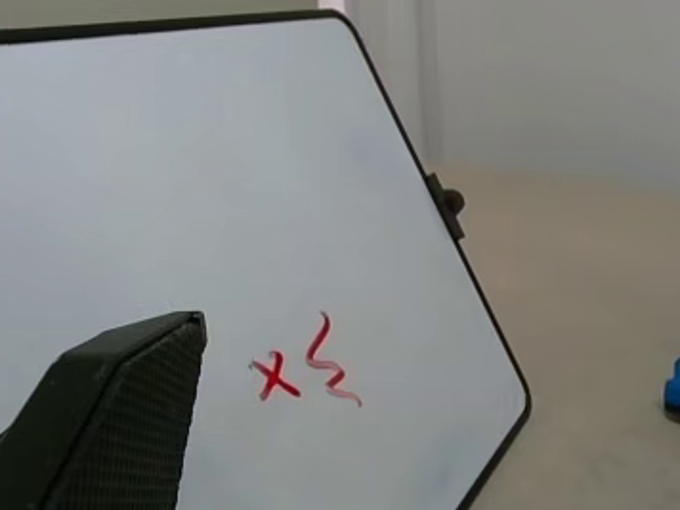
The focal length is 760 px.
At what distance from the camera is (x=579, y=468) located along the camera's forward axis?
306 mm

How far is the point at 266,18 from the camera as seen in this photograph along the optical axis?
299 mm

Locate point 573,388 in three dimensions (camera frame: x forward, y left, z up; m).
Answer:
(0.370, -0.117, -0.067)

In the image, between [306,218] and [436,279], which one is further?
[436,279]

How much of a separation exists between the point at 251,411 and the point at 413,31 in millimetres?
782

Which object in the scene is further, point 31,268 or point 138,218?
point 138,218

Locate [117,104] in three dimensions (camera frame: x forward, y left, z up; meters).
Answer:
(0.226, 0.066, 0.045)

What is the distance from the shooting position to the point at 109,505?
0.071m

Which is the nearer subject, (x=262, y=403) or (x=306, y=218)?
(x=262, y=403)

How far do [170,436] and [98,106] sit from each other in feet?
0.503

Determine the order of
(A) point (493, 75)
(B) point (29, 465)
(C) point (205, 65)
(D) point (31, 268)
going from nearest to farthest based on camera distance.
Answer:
(B) point (29, 465) → (D) point (31, 268) → (C) point (205, 65) → (A) point (493, 75)

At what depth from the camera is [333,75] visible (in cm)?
32.0

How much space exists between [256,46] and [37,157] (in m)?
0.113

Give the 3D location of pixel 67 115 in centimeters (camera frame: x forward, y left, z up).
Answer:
(21.2, 7.5, 3.8)

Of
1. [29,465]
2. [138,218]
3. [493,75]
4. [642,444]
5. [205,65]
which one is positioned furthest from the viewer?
[493,75]

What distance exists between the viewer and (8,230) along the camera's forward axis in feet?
0.612

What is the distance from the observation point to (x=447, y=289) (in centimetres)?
33.0

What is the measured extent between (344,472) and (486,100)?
0.721 meters

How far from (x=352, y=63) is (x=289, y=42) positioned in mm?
41

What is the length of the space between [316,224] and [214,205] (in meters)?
0.047

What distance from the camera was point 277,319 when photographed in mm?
243

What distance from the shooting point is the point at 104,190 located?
21.2cm

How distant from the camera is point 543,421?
343 millimetres
